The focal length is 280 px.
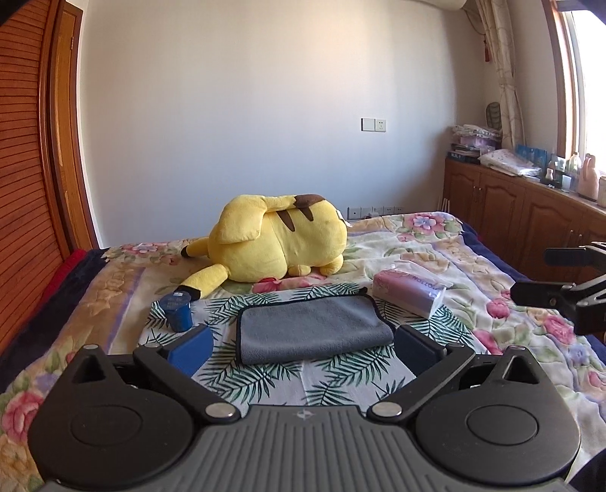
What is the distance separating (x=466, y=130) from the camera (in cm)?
151.2

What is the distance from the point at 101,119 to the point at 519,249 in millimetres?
2618

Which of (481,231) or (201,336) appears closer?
(201,336)

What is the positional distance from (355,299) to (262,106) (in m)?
1.377

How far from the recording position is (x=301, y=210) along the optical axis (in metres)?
0.765

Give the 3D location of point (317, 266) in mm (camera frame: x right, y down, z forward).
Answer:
(32, 12, 807)

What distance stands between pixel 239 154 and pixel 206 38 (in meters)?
0.810

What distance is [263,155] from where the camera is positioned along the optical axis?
1.619 metres

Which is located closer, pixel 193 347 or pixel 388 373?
pixel 193 347

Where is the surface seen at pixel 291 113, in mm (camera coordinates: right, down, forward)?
(-85, -896, 1531)

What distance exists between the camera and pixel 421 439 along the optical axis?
0.048m

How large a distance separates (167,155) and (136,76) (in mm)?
593

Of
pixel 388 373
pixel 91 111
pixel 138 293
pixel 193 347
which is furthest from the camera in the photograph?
pixel 91 111

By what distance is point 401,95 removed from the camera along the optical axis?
61.39 inches

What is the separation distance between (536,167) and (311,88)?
1448 millimetres

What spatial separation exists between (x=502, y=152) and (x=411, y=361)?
6.135 feet

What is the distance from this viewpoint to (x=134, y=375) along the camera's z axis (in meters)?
0.082

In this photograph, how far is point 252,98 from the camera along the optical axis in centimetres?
144.9

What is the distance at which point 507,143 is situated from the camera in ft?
4.532

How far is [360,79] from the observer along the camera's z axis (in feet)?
4.870

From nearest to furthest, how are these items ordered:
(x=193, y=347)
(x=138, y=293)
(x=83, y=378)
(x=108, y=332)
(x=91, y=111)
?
1. (x=83, y=378)
2. (x=193, y=347)
3. (x=108, y=332)
4. (x=138, y=293)
5. (x=91, y=111)

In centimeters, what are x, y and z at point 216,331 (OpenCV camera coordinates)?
(-18.2, 14.2, 54.6)

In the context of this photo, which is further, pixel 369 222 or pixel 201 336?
pixel 369 222
